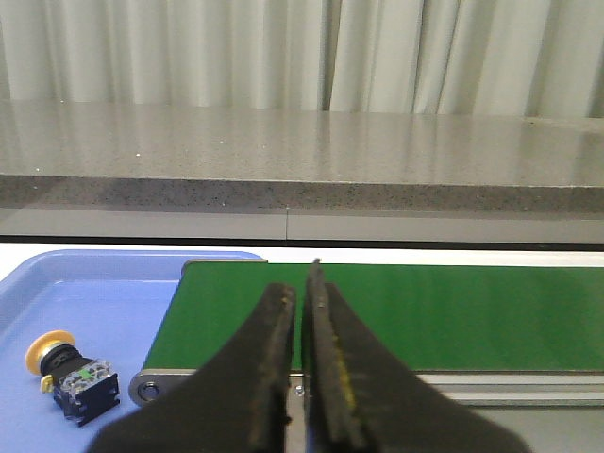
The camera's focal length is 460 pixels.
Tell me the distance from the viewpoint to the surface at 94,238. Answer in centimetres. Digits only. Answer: 62.9
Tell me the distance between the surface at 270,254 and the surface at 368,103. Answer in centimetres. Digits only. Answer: 70.9
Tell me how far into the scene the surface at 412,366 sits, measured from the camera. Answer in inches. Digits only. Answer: 12.1
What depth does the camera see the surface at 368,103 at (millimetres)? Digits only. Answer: 1204
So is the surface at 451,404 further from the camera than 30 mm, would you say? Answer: Yep
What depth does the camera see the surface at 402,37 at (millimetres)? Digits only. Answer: 1137
